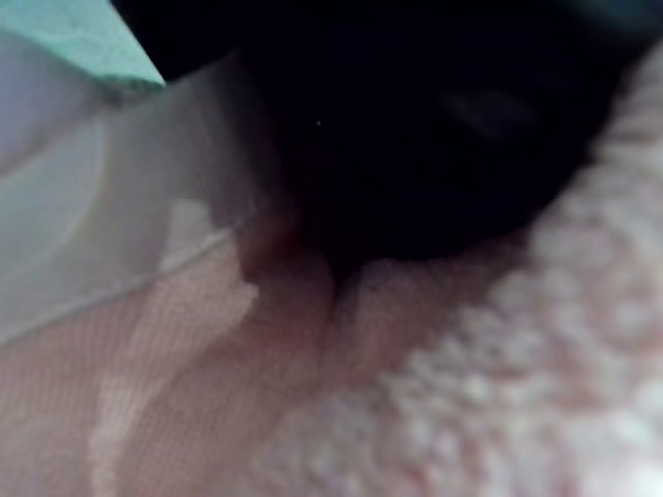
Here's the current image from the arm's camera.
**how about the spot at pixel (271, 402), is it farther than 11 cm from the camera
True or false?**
false

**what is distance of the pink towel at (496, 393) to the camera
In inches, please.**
2.0 in or so.

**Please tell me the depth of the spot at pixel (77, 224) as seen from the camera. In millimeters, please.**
Somewhere near 74 mm.

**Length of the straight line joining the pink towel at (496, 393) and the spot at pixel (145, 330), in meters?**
Approximately 0.068 m.

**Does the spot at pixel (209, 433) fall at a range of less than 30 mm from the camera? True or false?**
false

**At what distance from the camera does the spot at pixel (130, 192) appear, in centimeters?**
It's about 7.1 cm away.

